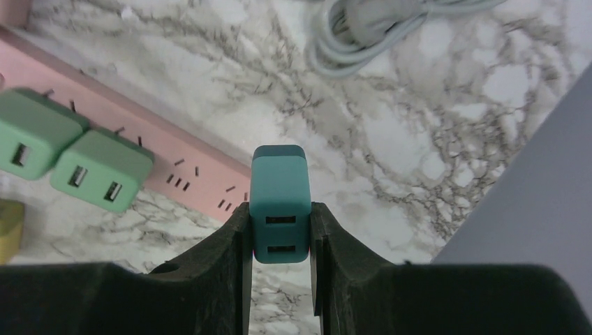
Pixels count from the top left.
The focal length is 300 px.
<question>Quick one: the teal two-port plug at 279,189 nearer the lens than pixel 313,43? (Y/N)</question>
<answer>Y</answer>
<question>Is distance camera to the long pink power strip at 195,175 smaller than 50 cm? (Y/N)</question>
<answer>Y</answer>
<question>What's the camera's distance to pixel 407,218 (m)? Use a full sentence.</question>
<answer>Pixel 407,218 sits 0.323 m from the camera.</answer>
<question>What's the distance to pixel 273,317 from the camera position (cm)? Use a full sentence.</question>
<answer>The camera is separated from pixel 273,317 by 33.2 cm.</answer>
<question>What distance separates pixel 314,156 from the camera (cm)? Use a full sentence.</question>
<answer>The camera is separated from pixel 314,156 by 26.8 cm.</answer>
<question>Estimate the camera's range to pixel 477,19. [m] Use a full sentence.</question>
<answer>Measured from the camera, pixel 477,19 is 0.255 m away.</answer>
